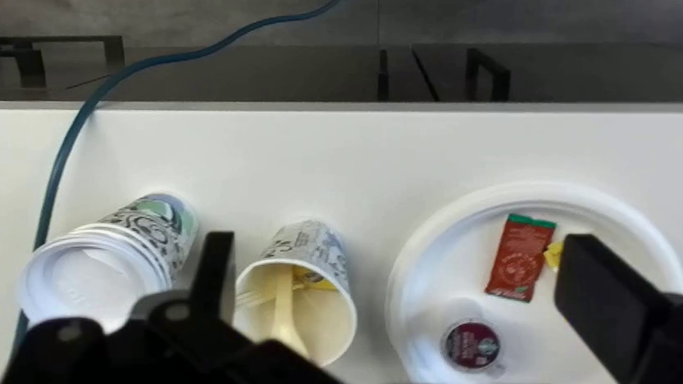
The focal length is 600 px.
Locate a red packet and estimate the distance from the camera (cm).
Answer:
(521, 259), 49.1 cm

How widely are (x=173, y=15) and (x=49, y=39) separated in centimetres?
29.0

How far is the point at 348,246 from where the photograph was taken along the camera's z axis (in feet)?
1.67

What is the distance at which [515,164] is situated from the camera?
1.566 ft

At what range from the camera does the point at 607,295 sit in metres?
0.14

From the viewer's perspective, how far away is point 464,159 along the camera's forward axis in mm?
479

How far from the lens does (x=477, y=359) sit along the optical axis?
473mm

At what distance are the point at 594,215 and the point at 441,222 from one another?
11.1cm

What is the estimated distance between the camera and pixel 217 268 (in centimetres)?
13.2

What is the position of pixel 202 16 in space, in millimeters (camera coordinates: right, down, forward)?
(-315, -399, 1335)

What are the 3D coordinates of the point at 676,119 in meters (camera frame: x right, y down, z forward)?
(0.239, -0.052, 0.460)

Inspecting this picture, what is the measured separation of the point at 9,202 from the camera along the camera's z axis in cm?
52.0

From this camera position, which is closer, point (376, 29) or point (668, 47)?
point (668, 47)

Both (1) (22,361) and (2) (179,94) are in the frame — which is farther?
(2) (179,94)

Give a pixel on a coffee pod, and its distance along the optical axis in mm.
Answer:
(473, 344), 470 mm

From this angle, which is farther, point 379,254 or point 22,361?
point 379,254

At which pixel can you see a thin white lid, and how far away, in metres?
(95, 283), 0.387 metres

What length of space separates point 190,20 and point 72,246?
3.509ft

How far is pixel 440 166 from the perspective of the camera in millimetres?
482

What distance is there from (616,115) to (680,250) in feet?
0.40
